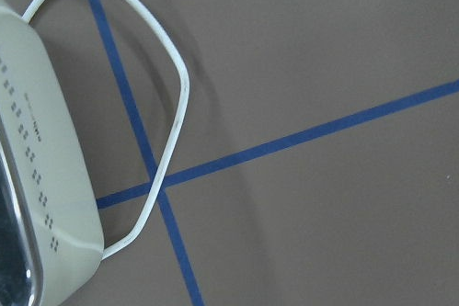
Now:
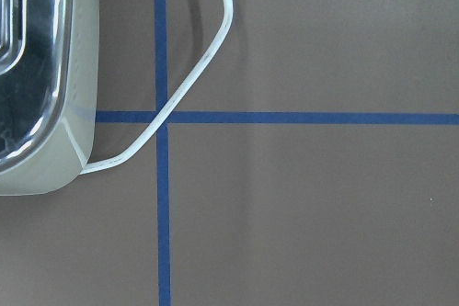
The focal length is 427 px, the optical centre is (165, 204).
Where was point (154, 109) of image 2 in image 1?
[148, 180]
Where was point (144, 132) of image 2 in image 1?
[146, 204]
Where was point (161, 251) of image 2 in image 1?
[195, 304]
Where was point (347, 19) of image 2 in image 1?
[304, 29]
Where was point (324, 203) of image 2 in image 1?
[336, 214]
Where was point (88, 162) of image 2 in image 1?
[105, 247]
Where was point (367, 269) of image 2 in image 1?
[399, 264]
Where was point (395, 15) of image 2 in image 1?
[352, 6]
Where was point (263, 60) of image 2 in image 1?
[234, 99]
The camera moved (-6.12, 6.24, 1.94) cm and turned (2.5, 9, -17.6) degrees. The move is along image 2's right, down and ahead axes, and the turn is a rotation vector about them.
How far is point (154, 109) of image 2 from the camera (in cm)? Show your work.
Same point in image 1: (148, 180)
Lens distortion: small
Without the rotation = (148, 180) rotated by (-2.5, -9, 17.6) degrees = (86, 184)
Shift in y = 184 − 109 = 75 px
Pixels from centre = 184 − 204 = -20 px
Depth = (focal length × move down − pixels from centre × move ahead) / shift = (427 × 6.24 − (-20) × 1.94) / 75 = (2664.48 − (-38.8)) / 75 = 2703.28 / 75 = 36.0 cm
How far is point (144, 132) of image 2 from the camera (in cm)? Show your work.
Same point in image 1: (146, 204)
Lens distortion: small
Without the rotation = (146, 204) rotated by (-2.5, -9, 17.6) degrees = (77, 206)
Shift in y = 206 − 132 = 74 px
Pixels from centre = 206 − 204 = 2 px
Depth = (focal length × move down − pixels from centre × move ahead) / shift = (427 × 6.24 − 2 × 1.94) / 74 = (2664.48 − 3.88) / 74 = 2660.6 / 74 = 36.0 cm
